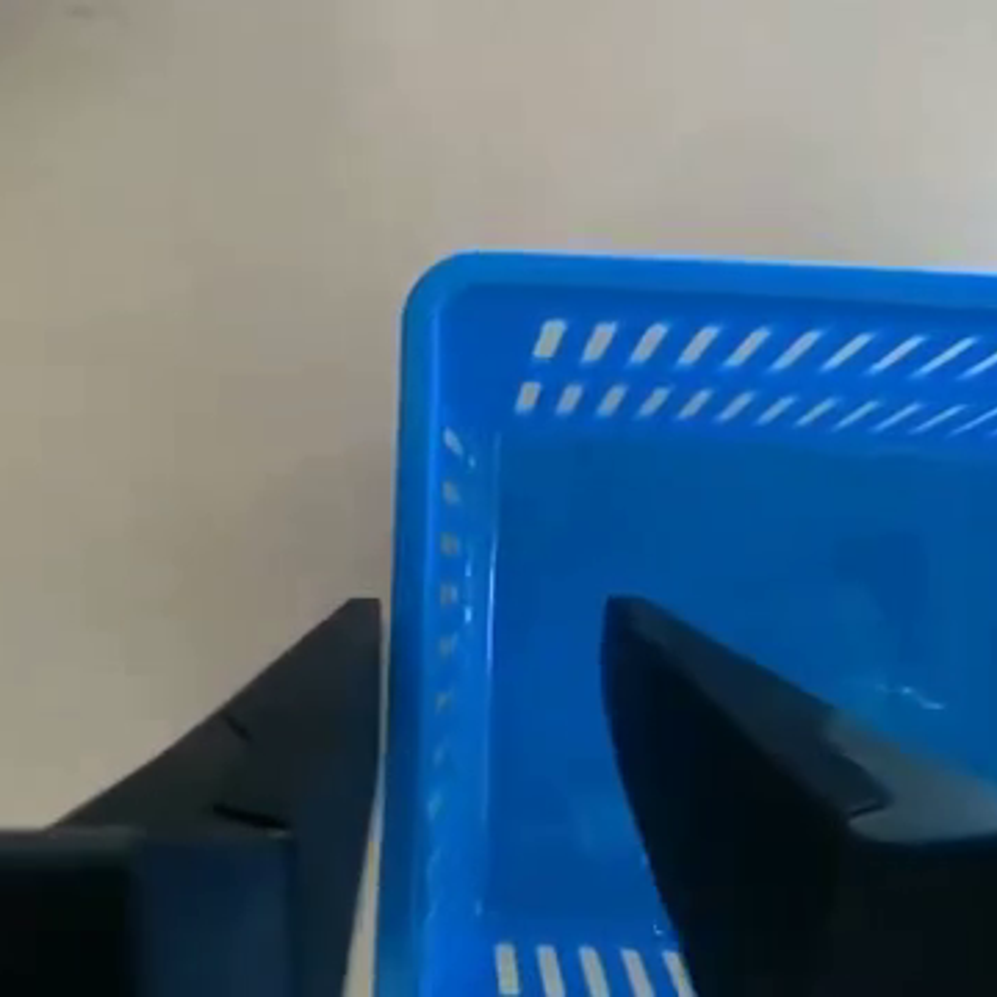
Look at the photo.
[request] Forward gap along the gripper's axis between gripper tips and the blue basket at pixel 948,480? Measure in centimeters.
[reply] 5.4 centimeters
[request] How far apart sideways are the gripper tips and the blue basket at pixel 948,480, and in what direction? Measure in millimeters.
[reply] right 81 millimeters
